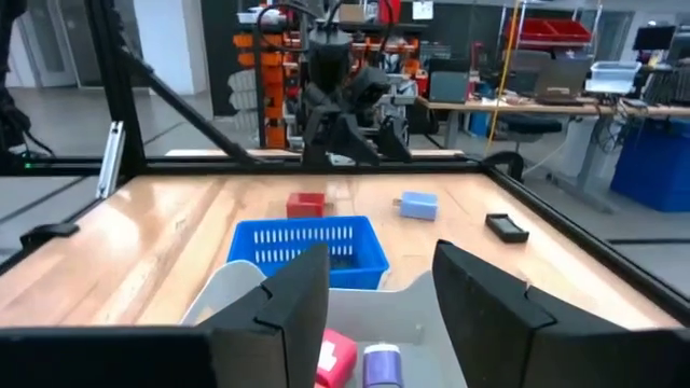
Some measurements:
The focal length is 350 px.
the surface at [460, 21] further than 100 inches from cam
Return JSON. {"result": true}
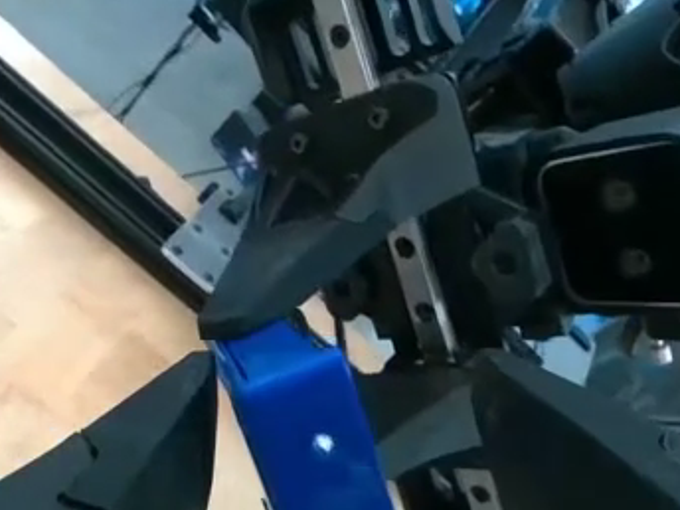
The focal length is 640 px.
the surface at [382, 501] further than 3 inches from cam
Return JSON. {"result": true}
